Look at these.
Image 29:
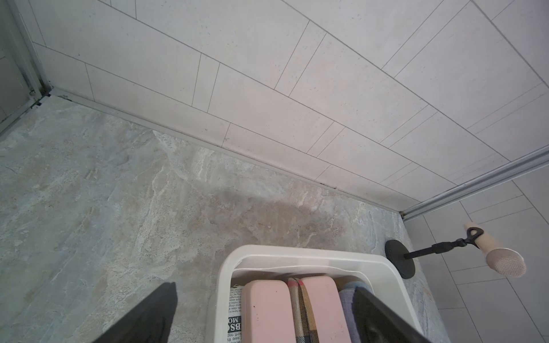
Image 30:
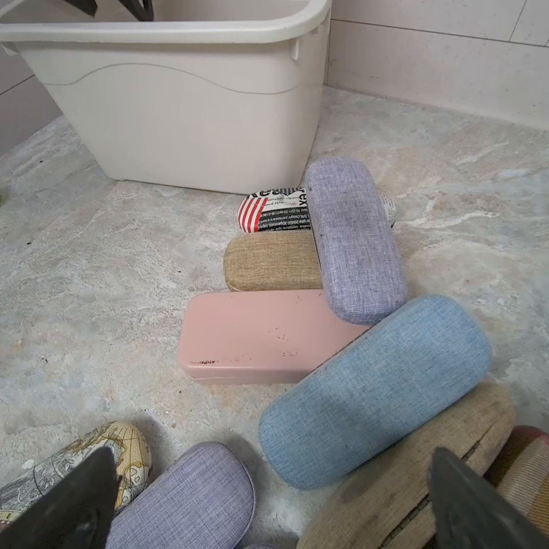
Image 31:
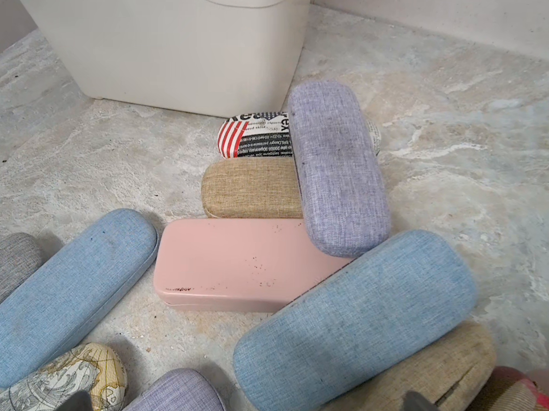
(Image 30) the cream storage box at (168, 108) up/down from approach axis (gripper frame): up 82 millimeters
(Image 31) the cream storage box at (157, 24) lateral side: left
